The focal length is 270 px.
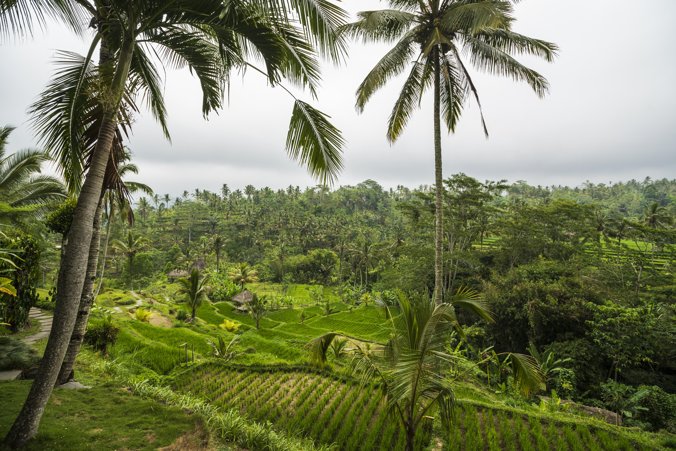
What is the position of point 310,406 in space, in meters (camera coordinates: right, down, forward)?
(-0.66, 4.26, 6.48)

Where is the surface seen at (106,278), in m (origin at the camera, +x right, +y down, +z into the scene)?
(-26.67, 6.07, 31.69)

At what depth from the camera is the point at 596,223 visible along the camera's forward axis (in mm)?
26516

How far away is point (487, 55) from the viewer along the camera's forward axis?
6422 mm

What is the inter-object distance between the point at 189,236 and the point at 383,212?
41.9m

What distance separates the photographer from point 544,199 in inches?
1891

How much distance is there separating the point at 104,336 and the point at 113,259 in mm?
33178

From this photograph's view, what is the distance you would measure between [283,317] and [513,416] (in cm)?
2034

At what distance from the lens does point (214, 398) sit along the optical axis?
7.05 m

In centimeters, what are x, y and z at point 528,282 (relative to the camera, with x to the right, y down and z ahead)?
(869, 259, 1251)

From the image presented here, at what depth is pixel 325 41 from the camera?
94.3 inches

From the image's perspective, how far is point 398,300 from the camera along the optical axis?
16.4 feet

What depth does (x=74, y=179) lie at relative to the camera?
10.3 ft

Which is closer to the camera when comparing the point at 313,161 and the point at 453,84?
the point at 313,161

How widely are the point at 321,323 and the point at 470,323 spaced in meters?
11.1

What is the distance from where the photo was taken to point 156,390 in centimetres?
542

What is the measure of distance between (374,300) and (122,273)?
36187 millimetres

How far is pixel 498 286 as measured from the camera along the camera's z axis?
14039mm

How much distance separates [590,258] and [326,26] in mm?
23783

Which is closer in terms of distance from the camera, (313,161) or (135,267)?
(313,161)

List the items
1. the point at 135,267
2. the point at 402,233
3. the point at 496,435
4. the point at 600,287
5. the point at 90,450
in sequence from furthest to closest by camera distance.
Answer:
the point at 402,233, the point at 135,267, the point at 600,287, the point at 496,435, the point at 90,450

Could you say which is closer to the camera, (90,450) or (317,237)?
(90,450)

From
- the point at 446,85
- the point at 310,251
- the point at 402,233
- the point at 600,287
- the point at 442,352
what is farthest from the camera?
the point at 310,251
